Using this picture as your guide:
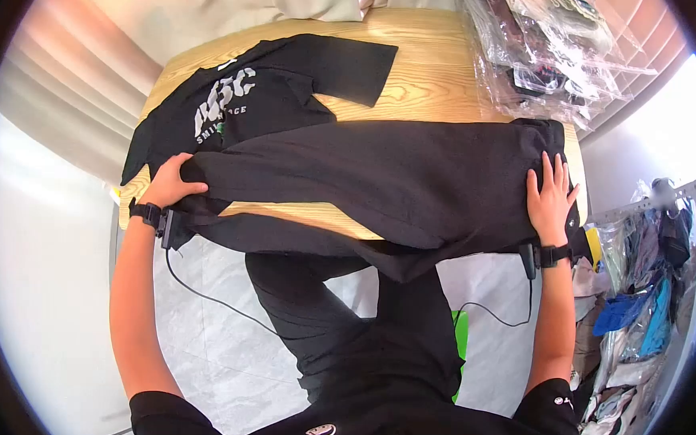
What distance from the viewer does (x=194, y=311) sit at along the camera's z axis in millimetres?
1221

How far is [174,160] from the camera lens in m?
0.374

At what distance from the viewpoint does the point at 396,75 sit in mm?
427

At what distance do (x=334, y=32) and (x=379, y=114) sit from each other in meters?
0.283

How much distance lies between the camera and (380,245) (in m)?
0.383

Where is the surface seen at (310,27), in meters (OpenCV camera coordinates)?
(-0.102, -0.496, 0.494)

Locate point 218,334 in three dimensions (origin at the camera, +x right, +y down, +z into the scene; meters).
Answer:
(-0.752, 0.687, 1.167)

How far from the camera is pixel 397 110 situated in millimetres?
415

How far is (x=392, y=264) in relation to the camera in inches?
15.40

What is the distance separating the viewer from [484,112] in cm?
38.7

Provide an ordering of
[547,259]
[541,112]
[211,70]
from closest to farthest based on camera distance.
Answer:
[547,259] < [541,112] < [211,70]

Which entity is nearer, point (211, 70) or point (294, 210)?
point (294, 210)

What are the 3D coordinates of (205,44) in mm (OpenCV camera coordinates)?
(-477, -563, 553)

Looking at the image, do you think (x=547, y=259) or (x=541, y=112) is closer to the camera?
(x=547, y=259)

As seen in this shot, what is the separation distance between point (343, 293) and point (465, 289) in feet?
1.857

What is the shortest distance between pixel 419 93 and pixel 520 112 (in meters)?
0.212

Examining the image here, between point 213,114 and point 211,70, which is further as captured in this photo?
point 211,70

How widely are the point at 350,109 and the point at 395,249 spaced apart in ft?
0.870

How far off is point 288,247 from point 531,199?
425mm

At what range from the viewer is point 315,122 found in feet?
1.350

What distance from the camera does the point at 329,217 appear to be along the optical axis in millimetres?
386

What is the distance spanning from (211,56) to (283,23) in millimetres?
236

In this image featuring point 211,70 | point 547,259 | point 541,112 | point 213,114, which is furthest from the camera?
point 211,70
